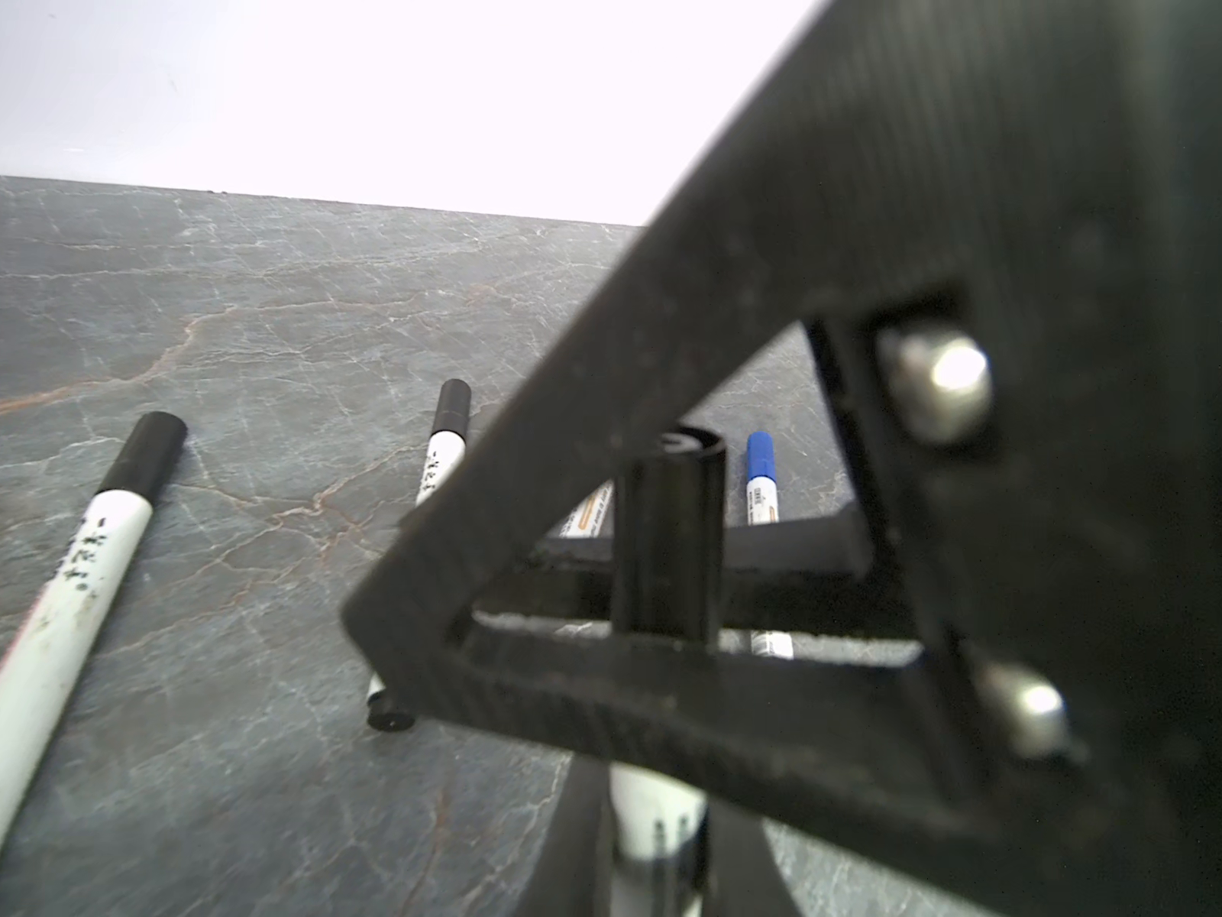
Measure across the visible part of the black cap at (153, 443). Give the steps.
Physical size ~ 3.2 cm
Edge pixels: (129, 491), (169, 413)
Apparent size = sqrt((169 - 129)**2 + (491 - 413)**2) = 88 px
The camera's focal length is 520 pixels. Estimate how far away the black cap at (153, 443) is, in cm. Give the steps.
Distance from the camera = focal length * physical size / apparent size = 520 * 3.2 / 88 = 18.9 cm
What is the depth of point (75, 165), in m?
0.301
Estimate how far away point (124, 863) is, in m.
0.109
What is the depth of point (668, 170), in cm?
49.6
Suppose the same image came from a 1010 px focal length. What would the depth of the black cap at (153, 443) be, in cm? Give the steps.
Distance from the camera = focal length * physical size / apparent size = 1010 * 3.2 / 88 = 36.7 cm
